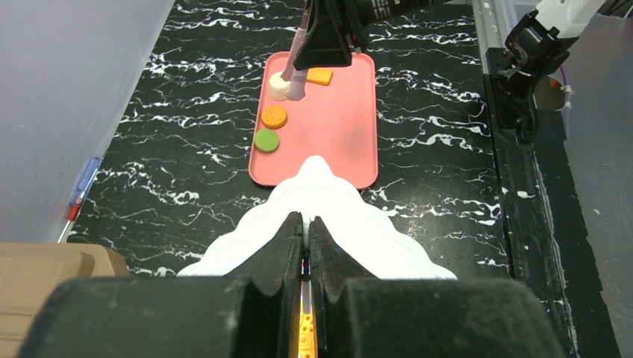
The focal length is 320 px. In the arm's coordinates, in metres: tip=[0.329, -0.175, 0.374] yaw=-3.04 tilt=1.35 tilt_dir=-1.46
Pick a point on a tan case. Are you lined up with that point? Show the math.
Tan case: at (38, 265)
Spot straight below the gripper: (316, 306)
Offset right in the picture ≈ -0.250 m
Offset up in the picture ≈ 0.011 m
Picture right, in the arm's axes = (cos(yaw), sin(yaw)) = (cos(-3.04), sin(-3.04)) = (-0.995, -0.101)
Picture up, in the arm's axes = (-sin(yaw), cos(yaw)) = (0.101, -0.995)
Move = offset right · picture right + offset up · picture up = -0.250 · (-0.995, -0.101) + 0.011 · (0.101, -0.995) = (0.250, 0.014) m
Goal = tip + move = (0.329, -0.175) + (0.250, 0.014) = (0.579, -0.161) m
Length of the move = √(0.250² + 0.014²) = 0.250 m
Lined up (within 0.02 m)? 0.250 ≥ 0.02, so no
